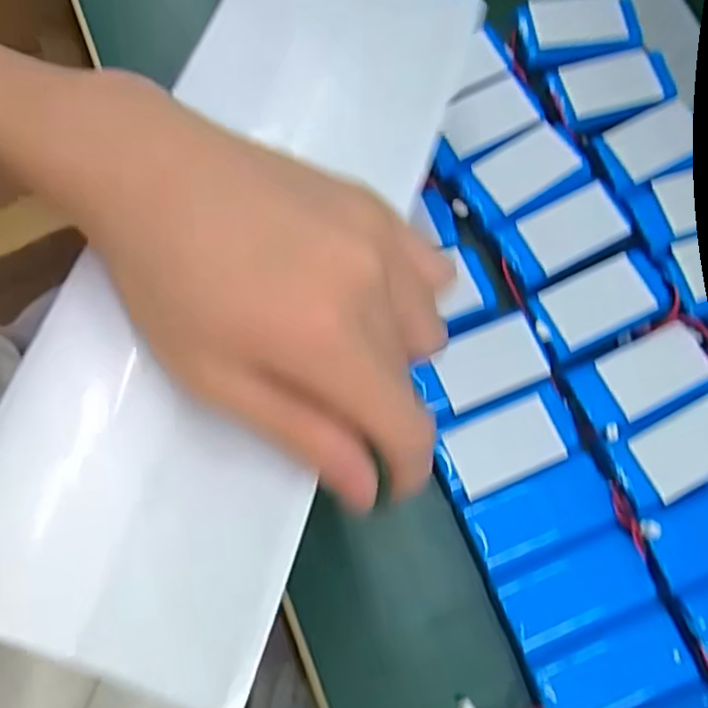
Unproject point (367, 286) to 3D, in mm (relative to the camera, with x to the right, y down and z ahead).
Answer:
(4, -20, 189)

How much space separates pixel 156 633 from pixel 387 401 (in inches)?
3.94

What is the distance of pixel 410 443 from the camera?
206 millimetres

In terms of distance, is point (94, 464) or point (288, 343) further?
point (94, 464)

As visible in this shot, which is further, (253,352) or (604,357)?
(604,357)

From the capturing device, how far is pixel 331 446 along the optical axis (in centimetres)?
20.0

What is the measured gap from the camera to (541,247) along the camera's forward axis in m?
0.325

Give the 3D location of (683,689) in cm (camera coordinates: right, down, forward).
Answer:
(14.2, 14.4, 28.0)

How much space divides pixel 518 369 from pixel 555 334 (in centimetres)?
2.7

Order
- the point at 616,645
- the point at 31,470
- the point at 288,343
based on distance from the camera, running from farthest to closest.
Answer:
the point at 616,645 → the point at 31,470 → the point at 288,343

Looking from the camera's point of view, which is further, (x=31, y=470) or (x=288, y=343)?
(x=31, y=470)

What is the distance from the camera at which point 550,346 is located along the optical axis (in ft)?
1.029

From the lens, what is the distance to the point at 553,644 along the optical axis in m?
0.285

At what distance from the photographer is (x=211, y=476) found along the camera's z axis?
0.714 ft

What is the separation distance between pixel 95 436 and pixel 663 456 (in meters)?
0.244

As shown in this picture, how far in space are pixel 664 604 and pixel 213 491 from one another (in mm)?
210

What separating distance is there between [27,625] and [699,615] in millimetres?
270

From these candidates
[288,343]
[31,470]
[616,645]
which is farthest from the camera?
[616,645]

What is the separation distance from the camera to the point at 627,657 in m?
0.285

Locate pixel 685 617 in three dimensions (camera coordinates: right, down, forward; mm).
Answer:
(146, 116, 287)

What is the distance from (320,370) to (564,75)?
0.254 m

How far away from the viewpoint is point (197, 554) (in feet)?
0.681

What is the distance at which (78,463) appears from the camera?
22.2cm
